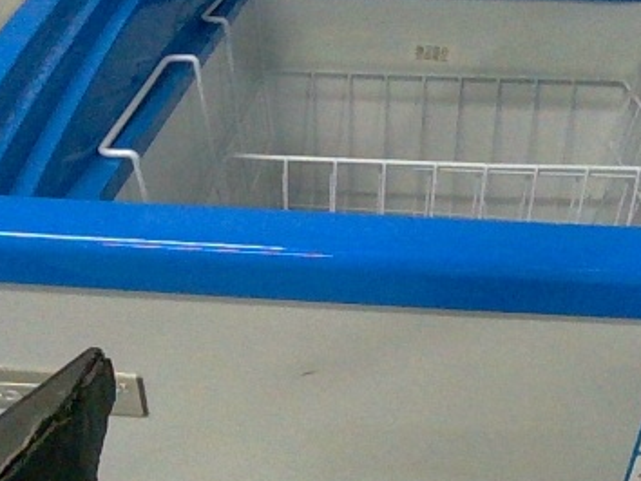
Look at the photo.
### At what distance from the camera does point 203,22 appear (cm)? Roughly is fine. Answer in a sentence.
From the viewpoint of this photo, point 203,22 is 58 cm away.

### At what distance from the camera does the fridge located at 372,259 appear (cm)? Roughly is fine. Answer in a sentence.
From the viewpoint of this photo, the fridge located at 372,259 is 25 cm away.

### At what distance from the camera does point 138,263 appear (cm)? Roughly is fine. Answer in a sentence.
From the viewpoint of this photo, point 138,263 is 26 cm away.

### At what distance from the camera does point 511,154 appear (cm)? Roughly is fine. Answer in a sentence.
From the viewpoint of this photo, point 511,154 is 79 cm away.

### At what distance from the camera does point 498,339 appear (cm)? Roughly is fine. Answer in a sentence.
From the viewpoint of this photo, point 498,339 is 27 cm away.

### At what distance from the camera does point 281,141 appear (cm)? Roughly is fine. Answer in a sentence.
From the viewpoint of this photo, point 281,141 is 80 cm away.

